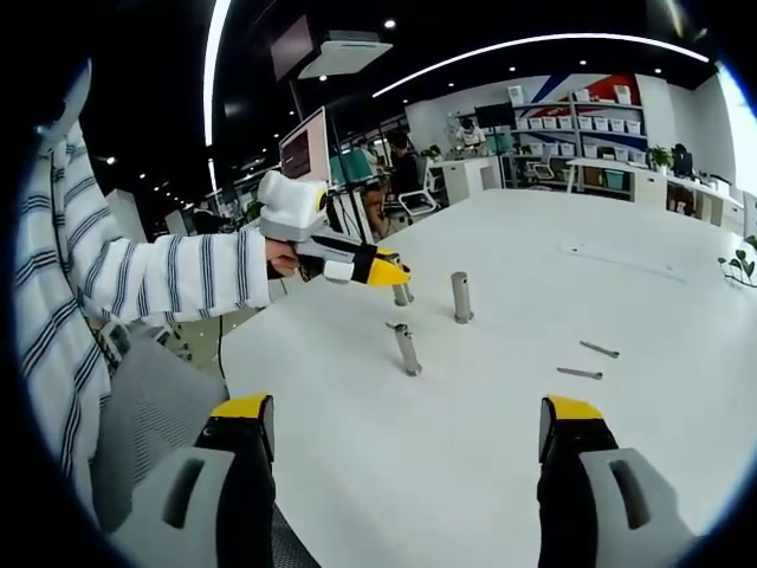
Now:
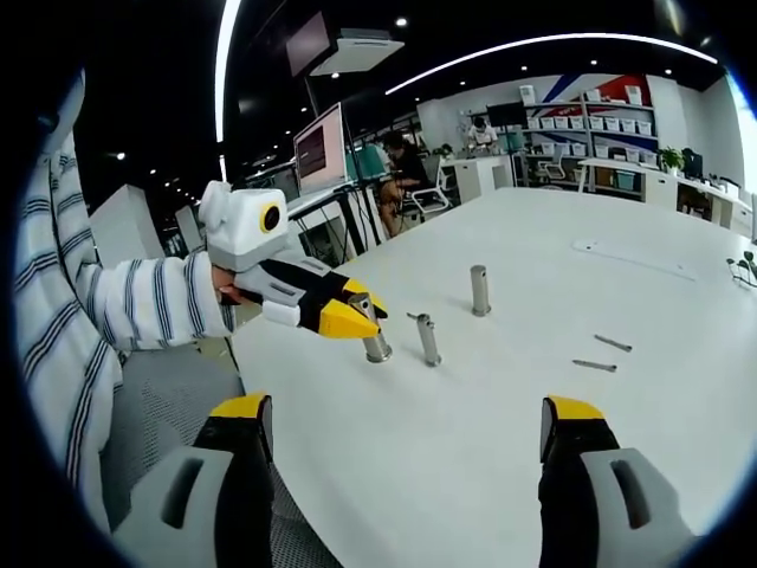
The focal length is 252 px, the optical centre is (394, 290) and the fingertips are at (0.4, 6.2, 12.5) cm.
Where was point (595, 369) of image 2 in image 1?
[580, 377]
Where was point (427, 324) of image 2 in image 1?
[405, 334]
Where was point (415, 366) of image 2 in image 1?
[396, 375]
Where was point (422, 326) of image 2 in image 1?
[400, 335]
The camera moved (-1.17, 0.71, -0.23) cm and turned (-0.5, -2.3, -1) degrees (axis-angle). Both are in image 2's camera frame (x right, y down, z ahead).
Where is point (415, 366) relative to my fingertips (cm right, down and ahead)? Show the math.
Same point in image 1: (396, 375)
Lens distortion: too large to triangulate
Depth by eye ~ 27.0 cm
Right of the camera ~ 2.4 cm
Down from the camera ~ 8.4 cm
From the fingertips = (right, down, depth) - fingertips = (2.4, 8.4, 27.0) - (0.4, 6.2, 12.5) = (2.0, 2.2, 14.5) cm
Between the fingers? no
